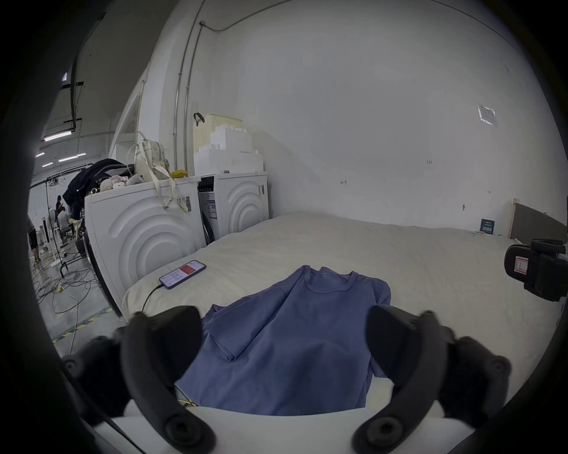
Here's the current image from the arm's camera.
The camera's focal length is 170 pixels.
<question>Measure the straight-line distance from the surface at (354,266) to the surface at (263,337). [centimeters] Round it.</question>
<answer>38cm</answer>
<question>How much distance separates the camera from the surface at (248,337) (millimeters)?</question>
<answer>279mm</answer>
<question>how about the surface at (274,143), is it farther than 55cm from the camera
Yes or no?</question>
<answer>yes</answer>
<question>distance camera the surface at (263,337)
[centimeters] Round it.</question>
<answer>27cm</answer>
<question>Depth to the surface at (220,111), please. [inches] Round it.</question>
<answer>60in</answer>
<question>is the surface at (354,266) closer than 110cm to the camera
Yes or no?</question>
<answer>yes</answer>
